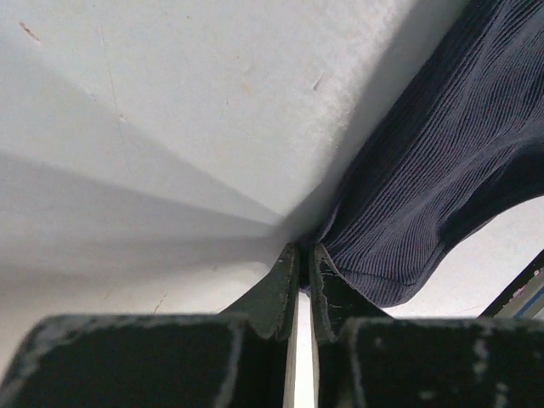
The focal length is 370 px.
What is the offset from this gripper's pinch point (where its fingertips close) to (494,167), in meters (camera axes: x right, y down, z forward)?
(0.096, -0.037, 0.021)

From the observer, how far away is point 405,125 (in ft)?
0.427

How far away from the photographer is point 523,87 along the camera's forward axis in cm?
14.2

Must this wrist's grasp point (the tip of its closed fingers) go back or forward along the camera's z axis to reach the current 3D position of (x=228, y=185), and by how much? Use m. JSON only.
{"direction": "back", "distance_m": 0.028}

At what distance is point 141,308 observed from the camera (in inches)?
5.34

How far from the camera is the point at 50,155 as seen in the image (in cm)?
9.4

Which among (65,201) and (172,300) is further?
(172,300)

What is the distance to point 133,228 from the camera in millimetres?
116

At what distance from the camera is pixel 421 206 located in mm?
158

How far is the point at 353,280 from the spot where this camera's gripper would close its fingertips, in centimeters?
3.3

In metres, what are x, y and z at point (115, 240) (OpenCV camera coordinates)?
(-0.047, 0.011, 0.116)

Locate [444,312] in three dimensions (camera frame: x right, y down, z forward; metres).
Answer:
(0.138, 0.087, 0.279)

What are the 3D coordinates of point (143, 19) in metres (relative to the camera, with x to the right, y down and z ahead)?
(-0.029, -0.042, 0.085)

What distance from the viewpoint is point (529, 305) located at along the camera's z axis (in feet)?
1.235

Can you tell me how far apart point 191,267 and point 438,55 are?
11.6cm

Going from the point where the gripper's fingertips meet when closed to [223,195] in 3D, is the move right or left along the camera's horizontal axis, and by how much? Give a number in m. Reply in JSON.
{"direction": "left", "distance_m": 0.030}

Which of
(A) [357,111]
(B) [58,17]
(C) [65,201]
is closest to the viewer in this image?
(B) [58,17]

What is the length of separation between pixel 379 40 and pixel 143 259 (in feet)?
0.341

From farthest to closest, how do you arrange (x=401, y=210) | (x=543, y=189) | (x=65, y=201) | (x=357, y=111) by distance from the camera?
(x=543, y=189) → (x=401, y=210) → (x=357, y=111) → (x=65, y=201)

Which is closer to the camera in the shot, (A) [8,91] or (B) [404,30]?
(A) [8,91]

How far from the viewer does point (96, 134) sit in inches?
3.77

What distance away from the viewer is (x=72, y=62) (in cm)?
8.5

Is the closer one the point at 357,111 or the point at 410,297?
the point at 357,111

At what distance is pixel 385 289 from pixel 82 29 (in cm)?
16.1

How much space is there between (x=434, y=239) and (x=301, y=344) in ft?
0.305
